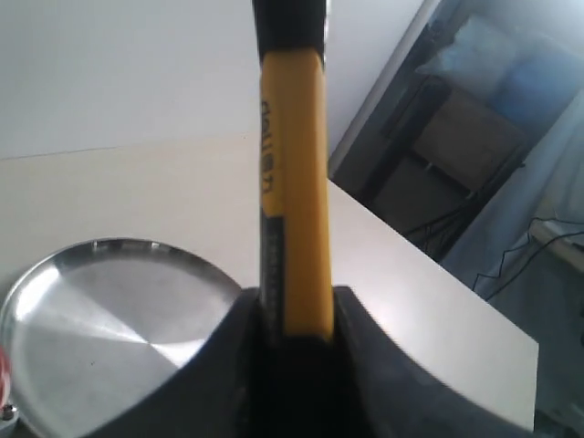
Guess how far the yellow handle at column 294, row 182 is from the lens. roughly 86 mm
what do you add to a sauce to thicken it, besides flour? Cornstarch slurry
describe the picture A wrist camera view of a light tabletop with a round metal dish on it, partly blocked by a black and yellow-orange bar up close, with a cluttered area beyond the table on the right.
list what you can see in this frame A round silver metal dish, a pale table, a black and yellow-orange bar in front of the camera, a bit of something red at the left edge, and some cables and blurry items in the background.
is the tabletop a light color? Yes, the tabletop is a pale, light color.
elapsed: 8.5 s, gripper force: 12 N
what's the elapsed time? 8.5 s
